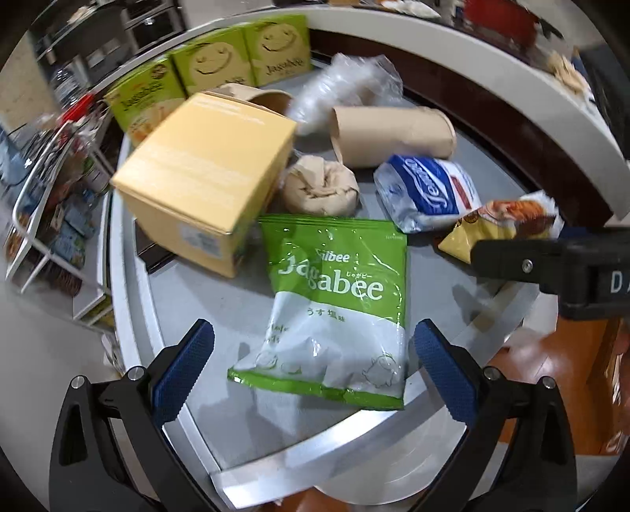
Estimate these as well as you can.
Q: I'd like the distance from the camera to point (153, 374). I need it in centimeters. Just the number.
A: 6.2
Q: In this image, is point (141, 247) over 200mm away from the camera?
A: No.
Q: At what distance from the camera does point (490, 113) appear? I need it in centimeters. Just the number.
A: 15.2
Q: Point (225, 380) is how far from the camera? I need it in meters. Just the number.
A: 0.114
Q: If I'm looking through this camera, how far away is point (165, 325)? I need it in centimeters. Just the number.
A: 13.2
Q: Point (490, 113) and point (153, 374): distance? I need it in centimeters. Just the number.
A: 29.8
